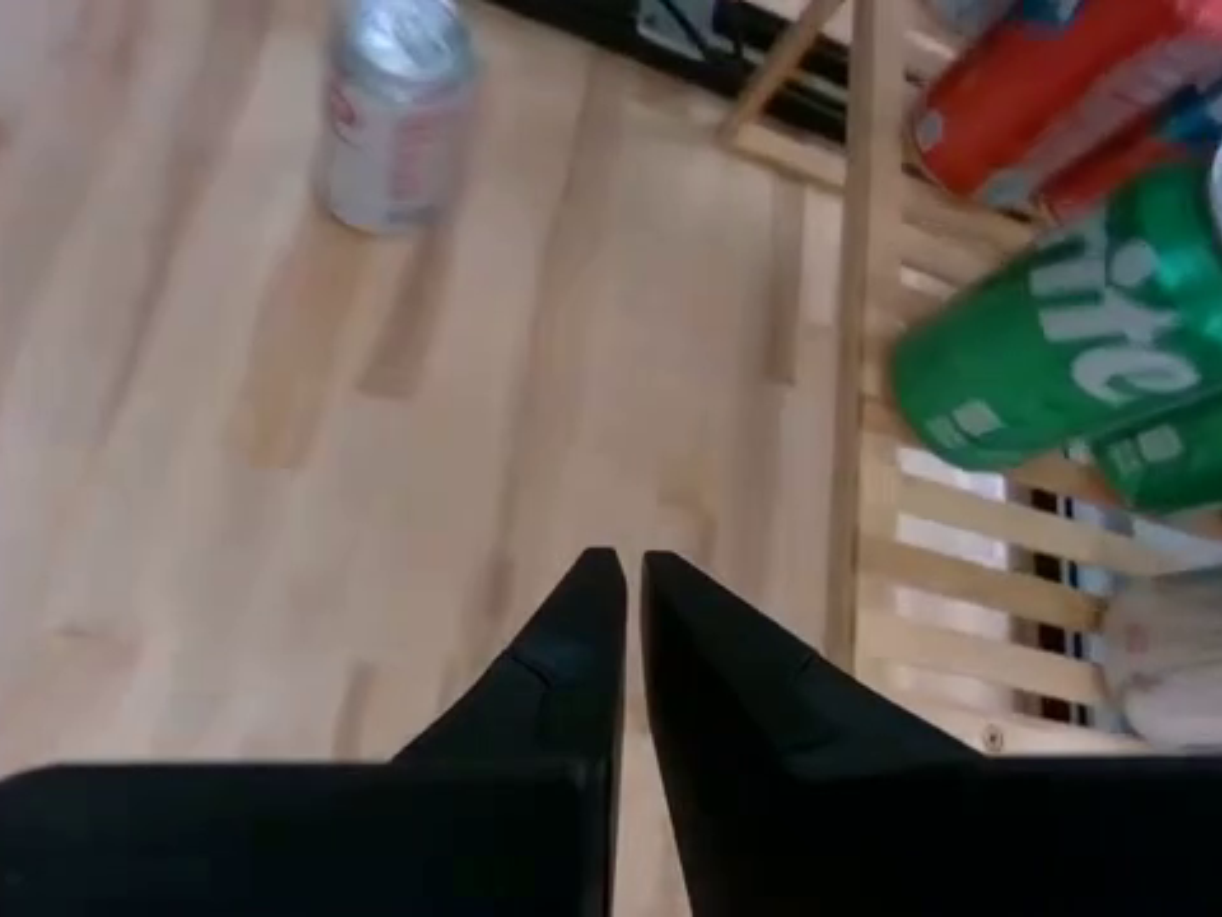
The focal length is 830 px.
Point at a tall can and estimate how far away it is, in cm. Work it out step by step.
Location: (403, 59)
Endpoints: (327, 110), (469, 121)
Span in pixels = sqrt((469 - 327)^2 + (121 - 110)^2) = 142 px
Physical span ≈ 6.3 cm
Depth = focal length * physical span / span in pixels = 830 * 6.3 / 142 = 36.8 cm
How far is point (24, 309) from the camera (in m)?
0.379
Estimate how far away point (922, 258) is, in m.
0.339
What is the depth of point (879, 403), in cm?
30.9
